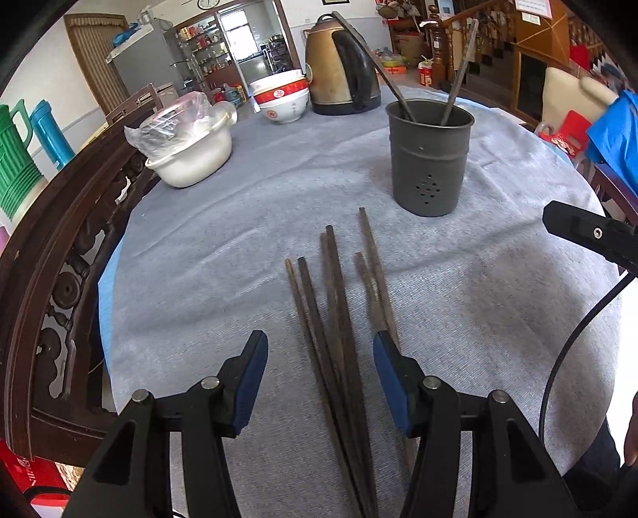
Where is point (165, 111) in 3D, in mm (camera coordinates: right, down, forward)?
(-249, -264, 274)

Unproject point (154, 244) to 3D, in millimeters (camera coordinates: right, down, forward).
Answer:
(-247, -44, 310)

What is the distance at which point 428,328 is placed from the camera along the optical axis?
0.167 meters

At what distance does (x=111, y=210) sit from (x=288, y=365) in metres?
0.511

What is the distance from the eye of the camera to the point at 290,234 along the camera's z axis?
25.1 centimetres

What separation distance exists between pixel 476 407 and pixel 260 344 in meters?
0.096

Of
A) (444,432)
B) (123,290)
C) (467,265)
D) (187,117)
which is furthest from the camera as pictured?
(187,117)

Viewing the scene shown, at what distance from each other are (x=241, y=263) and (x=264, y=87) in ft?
1.256

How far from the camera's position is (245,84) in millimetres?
3226

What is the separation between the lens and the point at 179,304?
0.233 metres

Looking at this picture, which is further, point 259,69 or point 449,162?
point 259,69

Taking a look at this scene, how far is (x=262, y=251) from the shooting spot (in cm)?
24.6

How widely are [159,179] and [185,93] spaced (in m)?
2.137

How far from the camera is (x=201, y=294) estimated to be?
23.3cm

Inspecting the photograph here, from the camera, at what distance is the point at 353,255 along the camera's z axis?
21.7 cm

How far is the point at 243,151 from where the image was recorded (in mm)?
414

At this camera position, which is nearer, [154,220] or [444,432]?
[444,432]

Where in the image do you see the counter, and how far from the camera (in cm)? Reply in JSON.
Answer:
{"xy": [199, 247], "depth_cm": 27.7}
